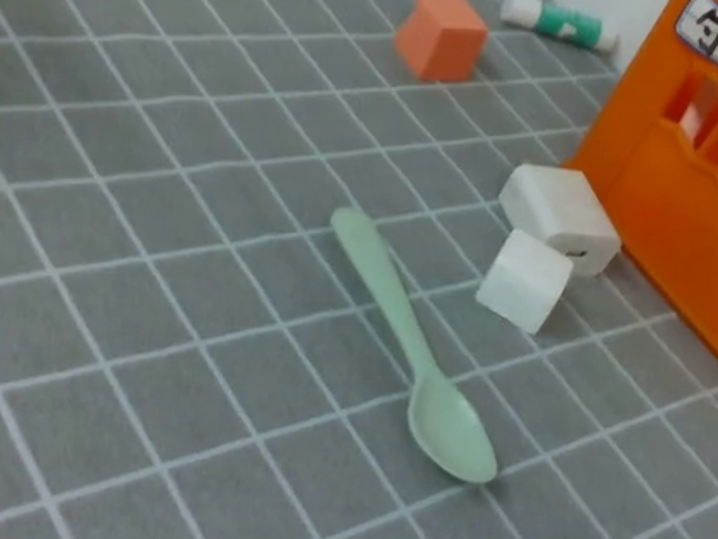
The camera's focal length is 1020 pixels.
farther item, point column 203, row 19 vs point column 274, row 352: point column 203, row 19
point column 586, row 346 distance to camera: 50.1cm
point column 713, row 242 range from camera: 51.6cm
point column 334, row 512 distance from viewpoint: 37.3cm
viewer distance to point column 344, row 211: 48.7cm
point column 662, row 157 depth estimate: 53.5cm
